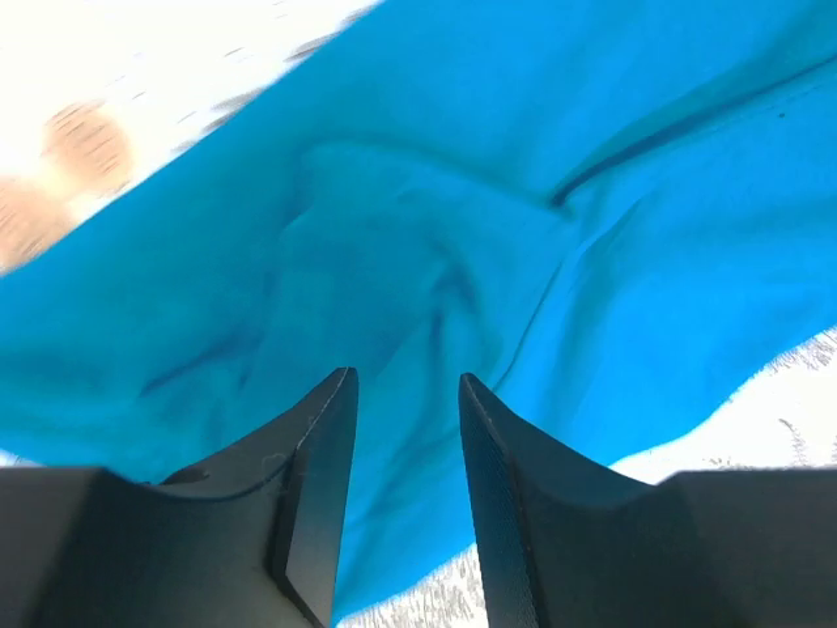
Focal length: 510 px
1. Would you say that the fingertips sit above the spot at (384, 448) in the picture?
Yes.
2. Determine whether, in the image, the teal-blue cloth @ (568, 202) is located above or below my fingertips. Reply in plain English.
In the image, the teal-blue cloth @ (568, 202) is above the fingertips.
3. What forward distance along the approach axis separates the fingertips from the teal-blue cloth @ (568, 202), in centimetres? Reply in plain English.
Ignoring sideways offset, the teal-blue cloth @ (568, 202) is ahead of the fingertips along the gripper's pointing direction by 6.1 cm.
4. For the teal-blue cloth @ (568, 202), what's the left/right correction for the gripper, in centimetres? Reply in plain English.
Compared with the fingertips, the teal-blue cloth @ (568, 202) sits off to the side by 5.6 cm to the right.
